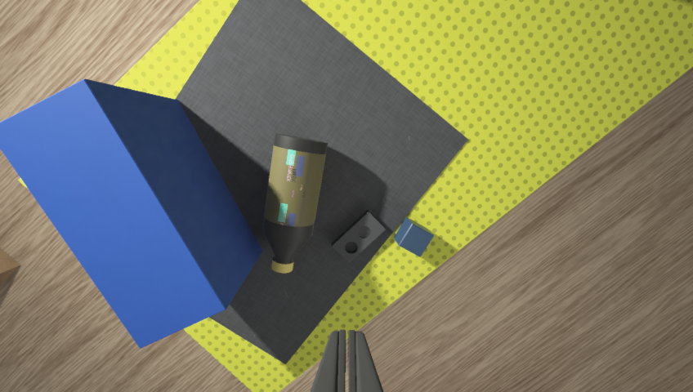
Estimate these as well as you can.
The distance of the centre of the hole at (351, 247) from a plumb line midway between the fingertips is 9.6 cm.
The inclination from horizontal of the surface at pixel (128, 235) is 0°.
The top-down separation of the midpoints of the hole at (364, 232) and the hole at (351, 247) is 3.1 cm.
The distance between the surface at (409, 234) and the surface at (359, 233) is 7.4 cm.
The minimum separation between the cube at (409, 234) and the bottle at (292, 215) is 12.3 cm.
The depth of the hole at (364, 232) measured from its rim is 0.3 cm.
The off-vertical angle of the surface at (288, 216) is 87°.
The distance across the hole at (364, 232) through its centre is 1.9 cm.
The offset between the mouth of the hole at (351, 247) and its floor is 1.0 cm.
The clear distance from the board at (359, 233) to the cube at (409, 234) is 2.1 cm.
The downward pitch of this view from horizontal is 79°.
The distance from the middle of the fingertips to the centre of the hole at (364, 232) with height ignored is 8.0 cm.
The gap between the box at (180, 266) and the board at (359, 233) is 10.5 cm.
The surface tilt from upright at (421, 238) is 90°.
